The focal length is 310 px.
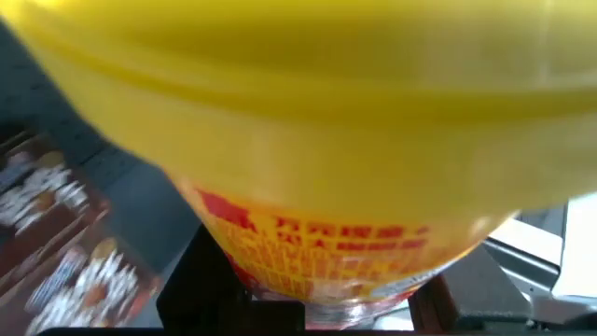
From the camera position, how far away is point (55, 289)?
0.22 m

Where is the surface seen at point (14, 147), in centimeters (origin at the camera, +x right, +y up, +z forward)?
(-26.7, 2.0, 29.2)

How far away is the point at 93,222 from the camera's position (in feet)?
0.77

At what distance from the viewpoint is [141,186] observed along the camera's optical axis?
44.1cm

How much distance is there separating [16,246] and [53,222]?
2.5cm

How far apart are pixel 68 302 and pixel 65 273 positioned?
3.1 cm

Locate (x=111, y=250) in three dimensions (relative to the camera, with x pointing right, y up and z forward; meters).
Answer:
(-0.156, -0.068, 0.258)

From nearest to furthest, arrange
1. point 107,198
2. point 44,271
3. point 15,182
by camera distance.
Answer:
point 44,271
point 15,182
point 107,198

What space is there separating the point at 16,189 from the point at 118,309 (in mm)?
155

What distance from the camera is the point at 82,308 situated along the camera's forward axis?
0.841 ft

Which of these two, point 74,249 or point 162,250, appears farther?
point 162,250

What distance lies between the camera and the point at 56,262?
0.709 feet

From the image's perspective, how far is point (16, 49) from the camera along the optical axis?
0.30 metres

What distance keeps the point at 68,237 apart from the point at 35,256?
0.02 metres

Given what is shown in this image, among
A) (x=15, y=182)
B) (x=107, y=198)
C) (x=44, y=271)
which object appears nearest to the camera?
(x=44, y=271)

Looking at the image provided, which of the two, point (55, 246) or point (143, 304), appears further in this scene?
point (143, 304)

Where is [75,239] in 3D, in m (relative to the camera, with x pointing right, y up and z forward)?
(-0.161, -0.051, 0.223)

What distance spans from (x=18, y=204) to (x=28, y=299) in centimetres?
15.2

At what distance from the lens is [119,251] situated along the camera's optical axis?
268 mm

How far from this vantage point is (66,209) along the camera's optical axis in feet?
0.78

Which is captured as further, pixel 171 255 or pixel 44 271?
pixel 171 255

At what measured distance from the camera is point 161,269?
36.5cm
